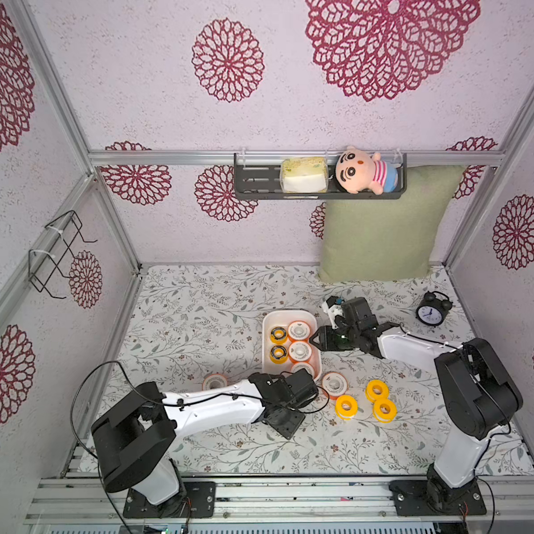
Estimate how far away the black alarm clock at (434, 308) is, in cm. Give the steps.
Real size ≈ 11.0 cm
Edges: (424, 322), (443, 293)
Apparent size = √((443 - 424)² + (322 - 293)²) = 35 px
Focal length ≈ 330 px
Depth = focal length · real size / apparent size = 330 · 11.0 / 35 = 103.7 cm
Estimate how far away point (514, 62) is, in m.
0.799
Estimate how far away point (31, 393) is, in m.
0.756
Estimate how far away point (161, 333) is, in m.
1.053
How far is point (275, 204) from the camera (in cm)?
109.8
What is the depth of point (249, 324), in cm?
107.4
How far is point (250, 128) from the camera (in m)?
0.912
